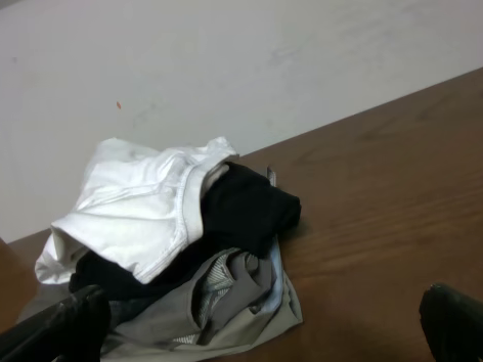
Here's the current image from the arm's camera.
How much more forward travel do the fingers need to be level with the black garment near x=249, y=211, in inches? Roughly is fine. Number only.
8
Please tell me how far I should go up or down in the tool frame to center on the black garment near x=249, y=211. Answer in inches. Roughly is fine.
down 4
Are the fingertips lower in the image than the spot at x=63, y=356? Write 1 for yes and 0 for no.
0
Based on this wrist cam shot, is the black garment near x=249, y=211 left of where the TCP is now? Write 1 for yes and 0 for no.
1
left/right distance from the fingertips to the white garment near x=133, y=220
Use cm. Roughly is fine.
left 11
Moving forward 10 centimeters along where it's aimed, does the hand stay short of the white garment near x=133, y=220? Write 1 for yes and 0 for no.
1
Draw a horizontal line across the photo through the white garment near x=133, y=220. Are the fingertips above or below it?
below
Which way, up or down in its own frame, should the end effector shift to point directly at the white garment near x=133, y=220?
down
